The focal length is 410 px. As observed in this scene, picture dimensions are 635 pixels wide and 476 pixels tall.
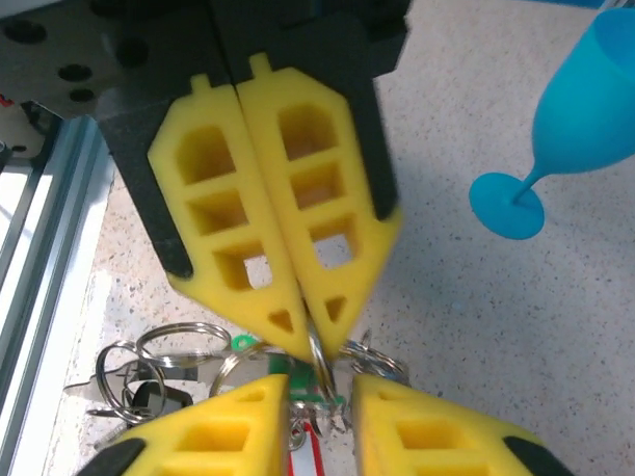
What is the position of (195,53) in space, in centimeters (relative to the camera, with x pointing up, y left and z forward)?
(3.6, 2.4, 8.0)

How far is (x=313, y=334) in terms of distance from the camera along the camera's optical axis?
0.297 ft

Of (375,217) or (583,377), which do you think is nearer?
(375,217)

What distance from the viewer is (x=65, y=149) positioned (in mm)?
343

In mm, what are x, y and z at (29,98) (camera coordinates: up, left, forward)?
(31, 64, 89)

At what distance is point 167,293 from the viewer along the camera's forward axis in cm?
29.3

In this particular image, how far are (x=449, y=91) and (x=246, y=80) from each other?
0.43 m

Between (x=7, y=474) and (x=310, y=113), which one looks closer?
(x=310, y=113)

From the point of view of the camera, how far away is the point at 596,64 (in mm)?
237

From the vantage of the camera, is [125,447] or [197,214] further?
[197,214]

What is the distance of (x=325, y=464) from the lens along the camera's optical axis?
25.6 cm

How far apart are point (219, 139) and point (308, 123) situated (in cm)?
1.9

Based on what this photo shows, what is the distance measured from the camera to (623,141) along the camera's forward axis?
25.4 centimetres

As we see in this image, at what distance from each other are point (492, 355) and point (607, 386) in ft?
0.31

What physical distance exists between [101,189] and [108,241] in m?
0.05

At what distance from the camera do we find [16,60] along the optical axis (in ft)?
0.26

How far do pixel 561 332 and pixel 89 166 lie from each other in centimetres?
41.7

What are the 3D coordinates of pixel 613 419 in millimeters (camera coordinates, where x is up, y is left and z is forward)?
(-135, -220, 298)

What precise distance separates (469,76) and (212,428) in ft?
1.63

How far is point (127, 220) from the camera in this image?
1.039 feet

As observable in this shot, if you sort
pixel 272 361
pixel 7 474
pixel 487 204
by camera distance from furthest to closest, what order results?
1. pixel 487 204
2. pixel 7 474
3. pixel 272 361

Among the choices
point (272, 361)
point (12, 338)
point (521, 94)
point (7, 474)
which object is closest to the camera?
point (272, 361)

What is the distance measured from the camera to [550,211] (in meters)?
0.39
